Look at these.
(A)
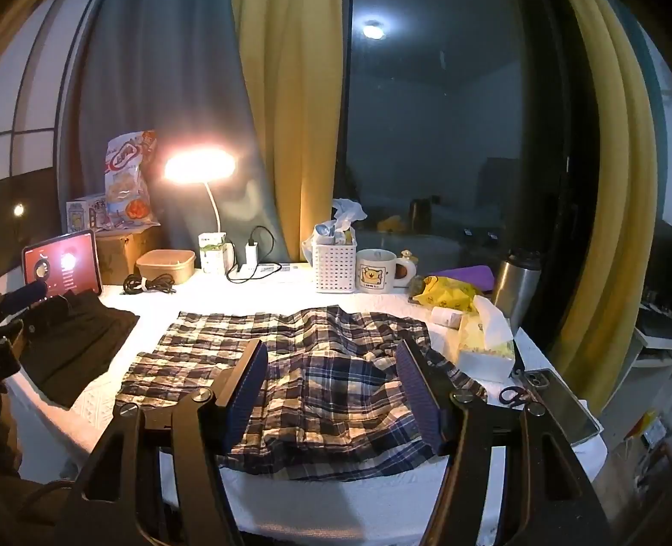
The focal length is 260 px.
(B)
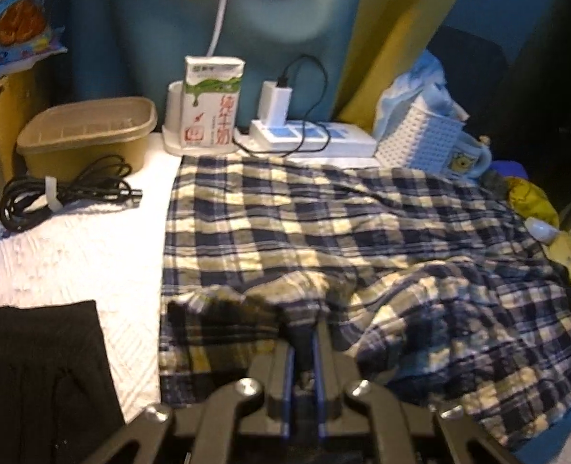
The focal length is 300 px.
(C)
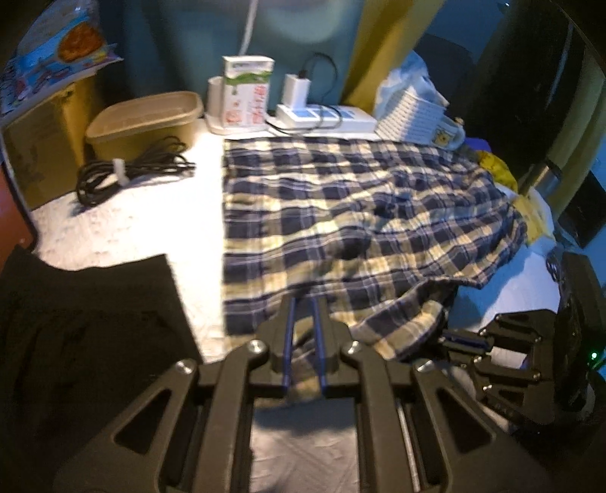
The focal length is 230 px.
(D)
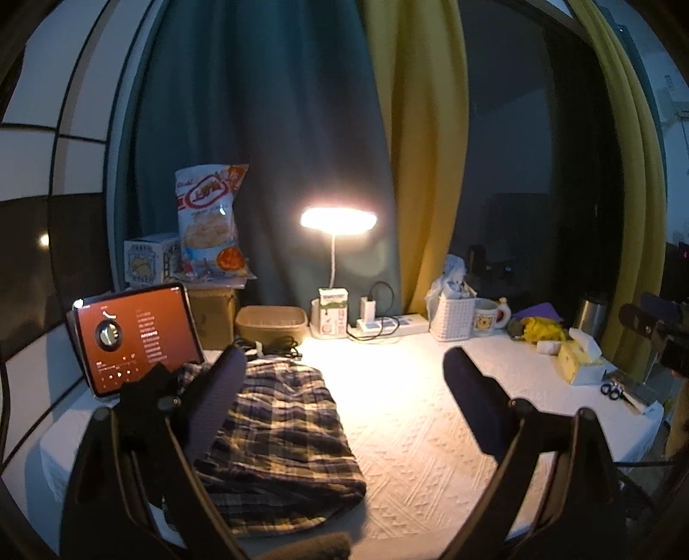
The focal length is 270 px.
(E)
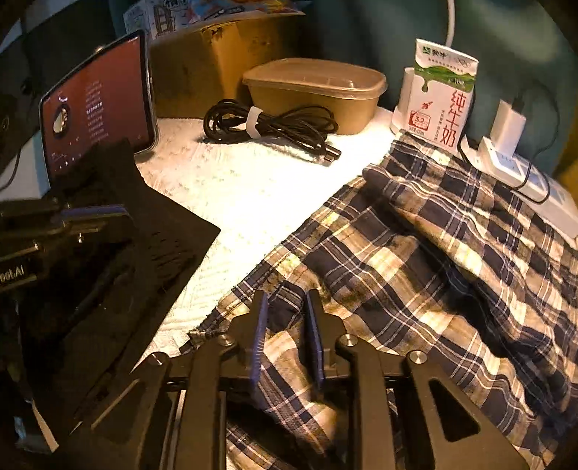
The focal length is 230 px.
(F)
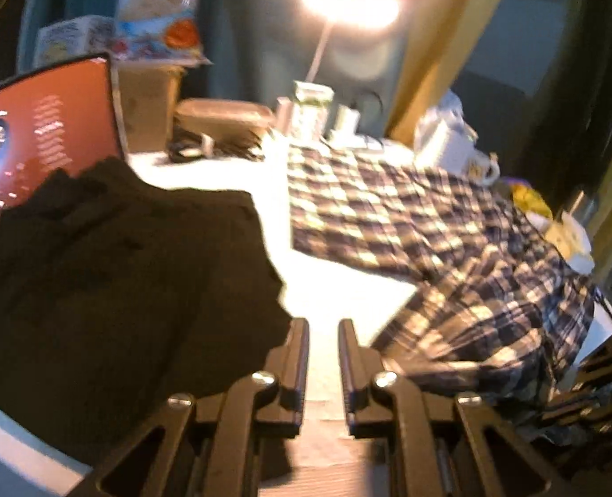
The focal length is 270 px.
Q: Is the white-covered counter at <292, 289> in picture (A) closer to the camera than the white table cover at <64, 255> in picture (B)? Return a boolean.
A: False
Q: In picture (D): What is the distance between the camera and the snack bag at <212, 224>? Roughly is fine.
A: 53 centimeters.
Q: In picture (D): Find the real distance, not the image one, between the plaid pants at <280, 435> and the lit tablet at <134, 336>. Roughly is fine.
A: 32 centimeters.
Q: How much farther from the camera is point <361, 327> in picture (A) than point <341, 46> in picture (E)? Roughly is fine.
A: 21 centimeters.
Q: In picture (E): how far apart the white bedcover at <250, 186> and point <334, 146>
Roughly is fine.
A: 9 centimeters.
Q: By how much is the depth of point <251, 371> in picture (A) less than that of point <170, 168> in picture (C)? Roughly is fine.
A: 13 centimeters.
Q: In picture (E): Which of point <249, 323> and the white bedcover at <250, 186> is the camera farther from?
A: The white bedcover at <250, 186>.
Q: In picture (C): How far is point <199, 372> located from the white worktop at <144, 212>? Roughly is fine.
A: 19 centimeters.
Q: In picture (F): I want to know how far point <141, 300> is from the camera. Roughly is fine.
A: 16 centimeters.
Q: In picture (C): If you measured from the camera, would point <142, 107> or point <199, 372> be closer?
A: Point <199, 372>.
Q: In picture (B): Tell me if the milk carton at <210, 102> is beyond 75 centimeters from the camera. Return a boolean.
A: False
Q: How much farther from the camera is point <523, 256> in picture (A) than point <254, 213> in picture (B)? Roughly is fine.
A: 10 centimeters.
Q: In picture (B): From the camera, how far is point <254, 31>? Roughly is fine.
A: 29 centimeters.
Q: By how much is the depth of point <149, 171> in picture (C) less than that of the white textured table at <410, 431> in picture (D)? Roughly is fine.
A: 15 centimeters.
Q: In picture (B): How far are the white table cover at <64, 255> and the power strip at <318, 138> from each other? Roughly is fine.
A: 33 centimeters.
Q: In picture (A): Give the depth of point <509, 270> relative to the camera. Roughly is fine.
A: 38 centimeters.
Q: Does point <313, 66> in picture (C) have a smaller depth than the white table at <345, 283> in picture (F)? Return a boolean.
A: False
